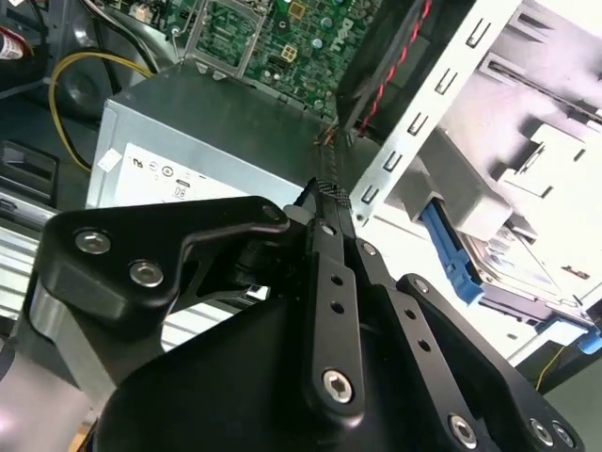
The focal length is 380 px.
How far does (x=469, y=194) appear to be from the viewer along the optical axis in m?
0.242

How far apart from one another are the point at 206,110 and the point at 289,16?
0.378ft

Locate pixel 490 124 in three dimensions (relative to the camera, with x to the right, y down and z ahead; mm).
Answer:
(177, -92, 343)

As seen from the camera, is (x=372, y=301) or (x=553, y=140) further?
(x=553, y=140)

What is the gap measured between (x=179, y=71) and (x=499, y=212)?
24.3 centimetres

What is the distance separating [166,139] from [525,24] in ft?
0.956

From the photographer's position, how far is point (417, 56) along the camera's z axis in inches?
6.90

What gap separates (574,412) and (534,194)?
1909 mm

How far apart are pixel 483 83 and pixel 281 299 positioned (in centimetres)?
31.9

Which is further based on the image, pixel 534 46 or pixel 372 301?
pixel 534 46

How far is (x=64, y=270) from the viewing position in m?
0.066

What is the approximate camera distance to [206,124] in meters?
0.225

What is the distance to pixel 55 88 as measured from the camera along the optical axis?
0.285 meters

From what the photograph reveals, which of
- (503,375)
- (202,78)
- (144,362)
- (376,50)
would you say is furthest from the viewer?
(202,78)

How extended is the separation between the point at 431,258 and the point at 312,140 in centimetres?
23.5

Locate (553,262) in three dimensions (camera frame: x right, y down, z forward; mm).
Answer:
(300, 45, 435)

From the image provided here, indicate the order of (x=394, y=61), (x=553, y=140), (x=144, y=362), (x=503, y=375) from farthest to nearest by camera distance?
(x=553, y=140), (x=394, y=61), (x=503, y=375), (x=144, y=362)

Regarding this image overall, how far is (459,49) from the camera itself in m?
0.160

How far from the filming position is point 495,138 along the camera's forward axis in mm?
349

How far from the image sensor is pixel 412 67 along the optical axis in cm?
17.8

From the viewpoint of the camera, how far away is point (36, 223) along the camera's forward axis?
0.225 meters

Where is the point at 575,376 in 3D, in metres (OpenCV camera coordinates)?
(1.307, 0.719, 1.746)

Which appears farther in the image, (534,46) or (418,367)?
(534,46)
